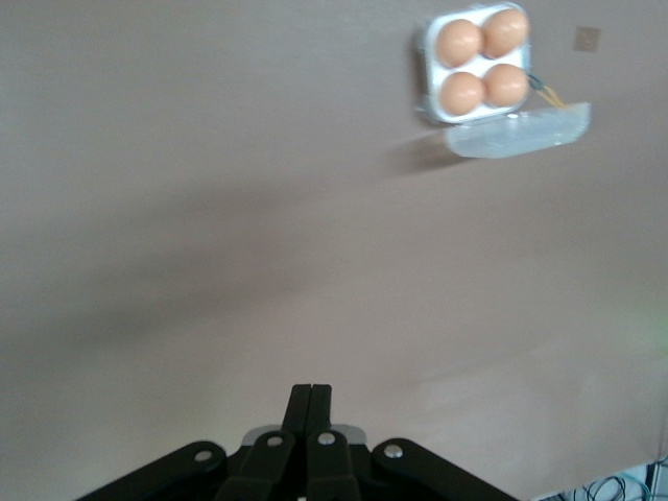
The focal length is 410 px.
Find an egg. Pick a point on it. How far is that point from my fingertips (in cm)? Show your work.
Where the fingertips would meet: pixel (311, 408), depth ≈ 16.4 cm
Egg: pixel (460, 37), depth ≈ 36.9 cm
Ahead = object depth − fingertip depth = 36.9 − 16.4 = 20.5 cm
Right of the fingertips ≈ 12.4 cm
Down from the fingertips ≈ -26.3 cm
Distance = √(ahead² + right² + down²) = √(20.5² + 12.4² + (-26.3)²) = 35.6 cm
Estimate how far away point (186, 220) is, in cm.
43.0
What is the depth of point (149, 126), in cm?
39.1
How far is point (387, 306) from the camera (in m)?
0.515
